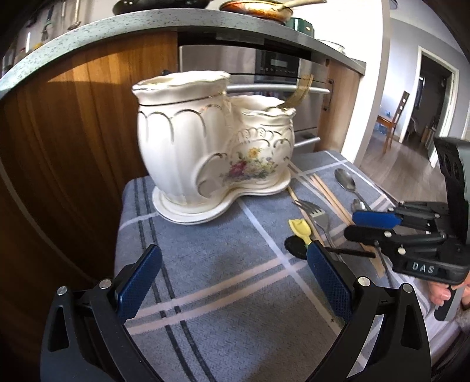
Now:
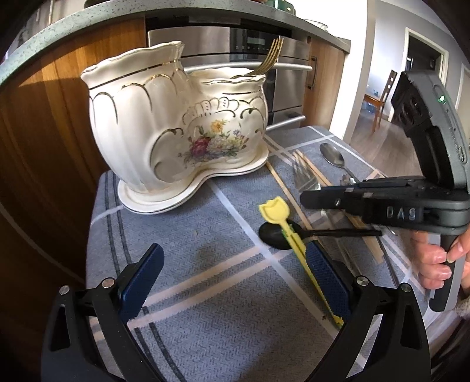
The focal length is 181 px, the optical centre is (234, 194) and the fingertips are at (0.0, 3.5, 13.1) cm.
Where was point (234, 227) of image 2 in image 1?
[260, 241]
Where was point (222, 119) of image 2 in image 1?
[258, 147]
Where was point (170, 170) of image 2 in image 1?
[210, 187]
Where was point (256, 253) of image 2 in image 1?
[278, 264]
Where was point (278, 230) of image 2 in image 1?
[300, 244]
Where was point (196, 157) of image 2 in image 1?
[232, 177]
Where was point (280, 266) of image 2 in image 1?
[297, 275]
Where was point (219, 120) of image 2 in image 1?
[256, 148]
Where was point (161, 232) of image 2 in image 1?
[193, 241]
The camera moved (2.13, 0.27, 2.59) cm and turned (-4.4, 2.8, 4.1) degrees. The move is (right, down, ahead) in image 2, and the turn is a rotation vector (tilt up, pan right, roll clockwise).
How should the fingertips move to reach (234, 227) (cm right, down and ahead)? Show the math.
Match in image 1: (260, 241)
Lens distortion: small
With the camera's turn undone = (260, 241) rotated by (4.4, -2.8, -4.1) degrees = (253, 225)
Shift in x = 253 - 234 = 19 px
Pixels from centre = 253 - 234 = 19 px
Depth = (focal length × move right - pixels from centre × move ahead) / shift = (181 × 2.13 - 19 × 2.59) / 19 = (385.53 - 49.21) / 19 = 336.32 / 19 = 17.7 cm
Right of the camera = (x - centre x) × depth / focal length = (234 - 234) × 17.7 / 181 = 0.0 cm
Down from the camera = (y - centre y) × depth / focal length = (227 - 194) × 17.7 / 181 = 3.2 cm
Offset = (right, down, depth) - fingertips = (0.0, 3.2, 17.7) - (0.0, 3.5, 13.1) = (0.0, -0.3, 4.6) cm
Between the fingers? no
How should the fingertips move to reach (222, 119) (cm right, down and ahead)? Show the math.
Match in image 1: (258, 147)
Lens distortion: small
With the camera's turn undone = (258, 147) rotated by (4.4, -2.8, -4.1) degrees = (246, 131)
Shift in x = 246 - 222 = 24 px
Pixels from centre = 246 - 234 = 12 px
Depth = (focal length × move right - pixels from centre × move ahead) / shift = (181 × 2.13 - 12 × 2.59) / 24 = (385.53 - 31.08) / 24 = 354.45 / 24 = 14.8 cm
Right of the camera ≈ -1.1 cm
Down from the camera ≈ -6.5 cm
Offset = (right, down, depth) - fingertips = (-1.1, -6.5, 14.8) - (0.0, 3.5, 13.1) = (-1.1, -10.0, 1.7) cm
Between the fingers? no
